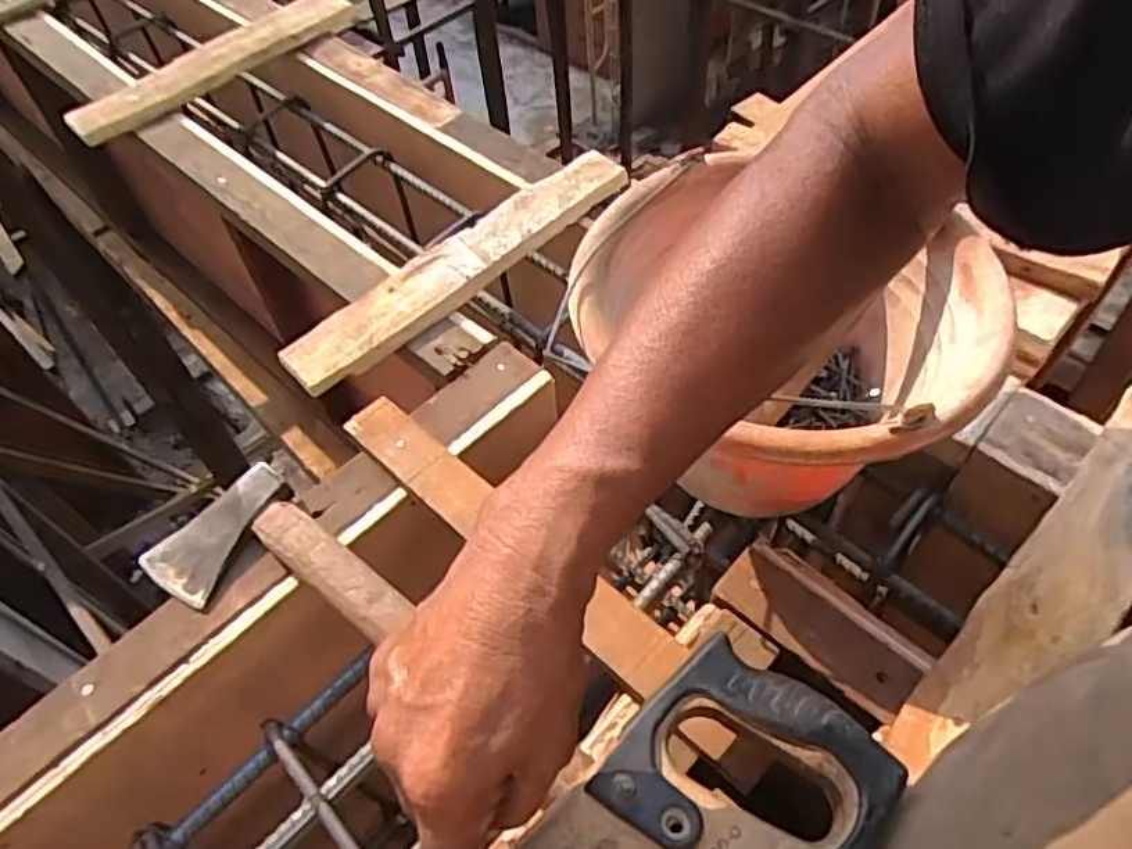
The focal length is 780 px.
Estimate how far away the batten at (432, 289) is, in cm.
66.2
